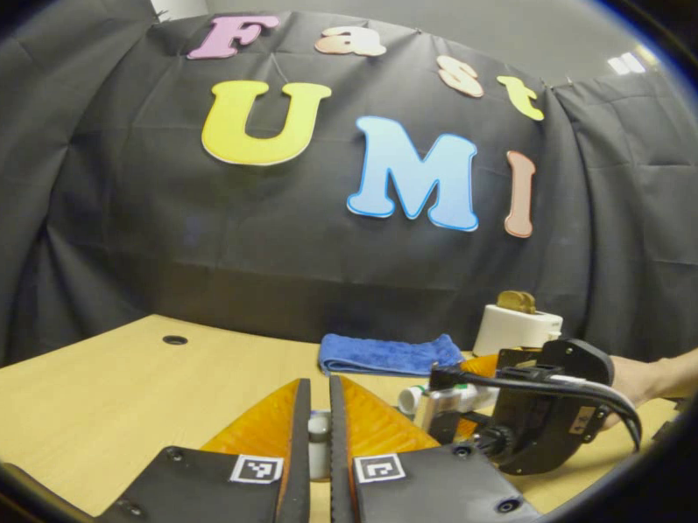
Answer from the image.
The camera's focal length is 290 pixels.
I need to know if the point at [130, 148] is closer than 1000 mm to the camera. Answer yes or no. Yes
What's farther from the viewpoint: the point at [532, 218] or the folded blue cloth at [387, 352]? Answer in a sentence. Between the point at [532, 218] and the folded blue cloth at [387, 352], the one lying at greater depth is the point at [532, 218].
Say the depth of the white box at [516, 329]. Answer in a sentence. The white box at [516, 329] sits 57 cm from the camera.
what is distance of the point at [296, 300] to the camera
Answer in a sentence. The range from the camera to the point at [296, 300] is 66 cm.
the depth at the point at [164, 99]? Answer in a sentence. In camera coordinates, the point at [164, 99] has a depth of 58 cm.
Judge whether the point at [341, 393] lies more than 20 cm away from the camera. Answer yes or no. No
